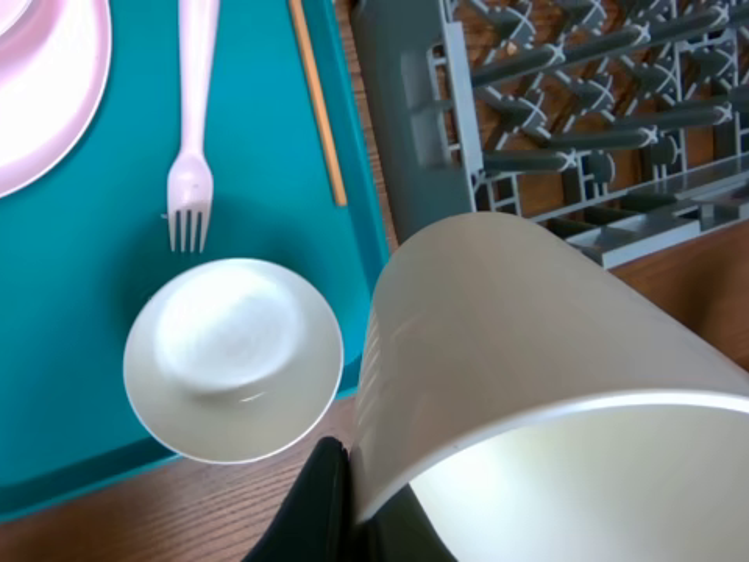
(1) Determine whether the white bowl seen at (234, 350) is wider than 5 centimetres. (Y/N)
Solution: Y
